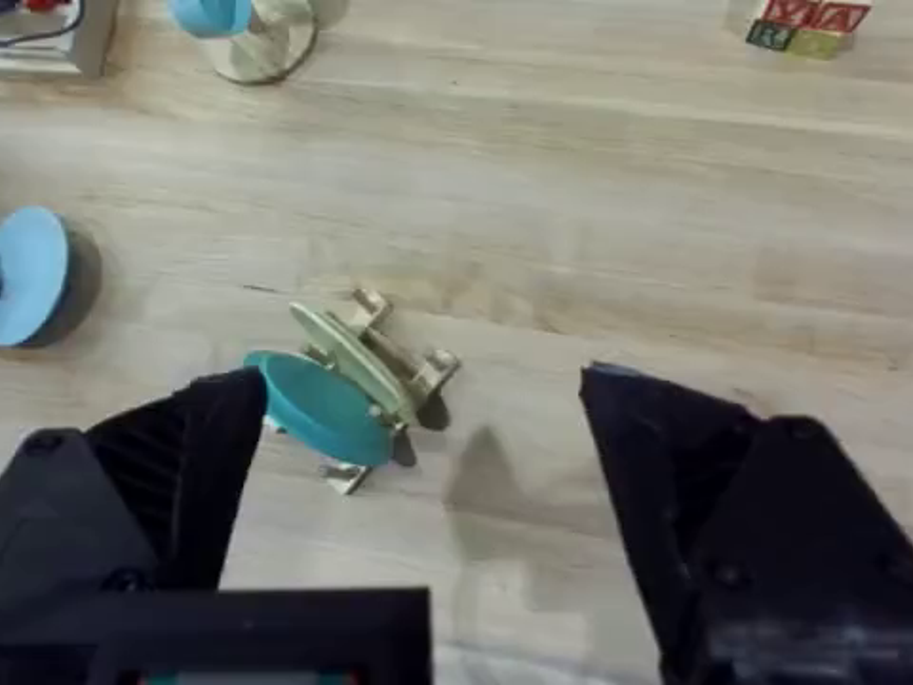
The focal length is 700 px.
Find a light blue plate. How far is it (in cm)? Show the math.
Location: (23, 255)
Edges: (13, 345), (31, 207)
Apparent size = sqrt((31 - 13)^2 + (345 - 207)^2) = 139 px
Physical size ≈ 11.6 cm
Distance = focal length * physical size / apparent size = 700 * 11.6 / 139 = 58.4 cm
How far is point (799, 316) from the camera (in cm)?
48.6
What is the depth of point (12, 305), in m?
0.557
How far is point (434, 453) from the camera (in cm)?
50.1
